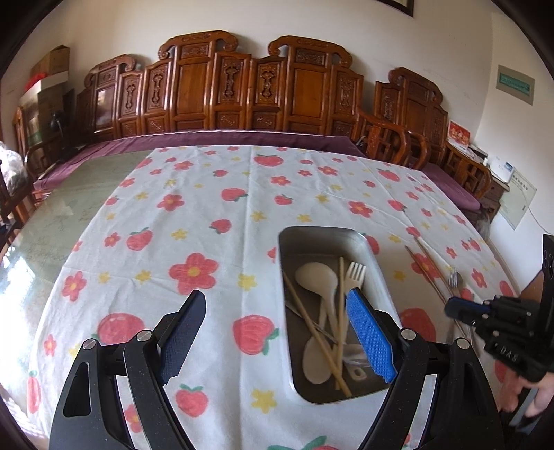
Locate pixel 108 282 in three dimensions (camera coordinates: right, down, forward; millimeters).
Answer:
(-242, 69, 232)

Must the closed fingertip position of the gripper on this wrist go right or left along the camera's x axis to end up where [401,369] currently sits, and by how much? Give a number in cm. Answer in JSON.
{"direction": "right", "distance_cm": 4.4}

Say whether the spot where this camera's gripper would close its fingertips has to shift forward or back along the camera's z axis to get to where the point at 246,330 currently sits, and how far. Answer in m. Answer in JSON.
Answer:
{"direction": "forward", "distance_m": 0.090}

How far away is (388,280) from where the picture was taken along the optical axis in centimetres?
29.1

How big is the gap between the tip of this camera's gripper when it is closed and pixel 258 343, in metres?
0.117

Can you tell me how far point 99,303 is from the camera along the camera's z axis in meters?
0.205

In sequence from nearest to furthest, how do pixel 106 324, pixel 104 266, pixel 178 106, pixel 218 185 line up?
pixel 106 324 → pixel 104 266 → pixel 218 185 → pixel 178 106

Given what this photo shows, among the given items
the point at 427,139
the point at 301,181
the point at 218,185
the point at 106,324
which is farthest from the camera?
the point at 427,139

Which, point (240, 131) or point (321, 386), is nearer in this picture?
point (321, 386)

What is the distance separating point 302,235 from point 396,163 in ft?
2.492

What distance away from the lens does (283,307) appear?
7.48 inches

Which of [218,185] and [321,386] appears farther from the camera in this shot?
[218,185]

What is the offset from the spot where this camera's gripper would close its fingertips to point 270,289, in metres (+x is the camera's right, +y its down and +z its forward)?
(-0.008, 0.034, 0.135)

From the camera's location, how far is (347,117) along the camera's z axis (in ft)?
3.722

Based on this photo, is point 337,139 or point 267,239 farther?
point 337,139

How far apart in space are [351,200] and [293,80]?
3.348 feet

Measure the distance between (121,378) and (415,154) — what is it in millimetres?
1246

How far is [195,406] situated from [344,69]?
152.9 centimetres

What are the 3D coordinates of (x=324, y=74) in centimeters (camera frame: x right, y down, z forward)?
(28.7, -97.1, 99.5)

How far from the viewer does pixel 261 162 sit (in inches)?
21.23

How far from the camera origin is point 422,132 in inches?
45.48

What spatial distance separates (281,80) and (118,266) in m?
1.253

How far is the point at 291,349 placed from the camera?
207 mm

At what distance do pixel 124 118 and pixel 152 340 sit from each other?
1591mm

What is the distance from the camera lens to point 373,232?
371mm

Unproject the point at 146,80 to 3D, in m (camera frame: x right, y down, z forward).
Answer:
(-0.843, -1.000, 0.905)

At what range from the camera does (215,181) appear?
1.464 ft
